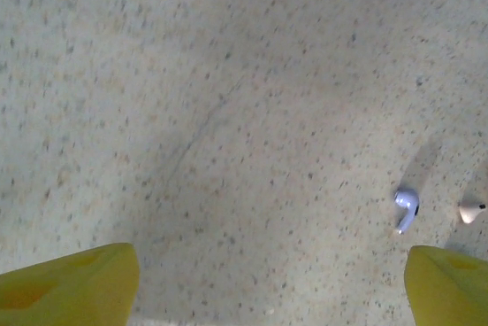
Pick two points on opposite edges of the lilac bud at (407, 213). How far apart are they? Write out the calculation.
Physical size ≈ 3.0 cm
Endpoints: (407, 188), (407, 229)
Apparent size = 229 - 188 = 41 px
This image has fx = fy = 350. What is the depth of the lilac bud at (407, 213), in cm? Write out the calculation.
Depth = focal length × physical size / apparent size = 350 × 3.0 / 41 = 25.6 cm
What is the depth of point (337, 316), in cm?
23.8
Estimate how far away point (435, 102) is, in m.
0.270
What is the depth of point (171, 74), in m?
0.212
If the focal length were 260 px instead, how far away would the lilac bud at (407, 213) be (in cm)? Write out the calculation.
Depth = focal length × physical size / apparent size = 260 × 3.0 / 41 = 19.0 cm
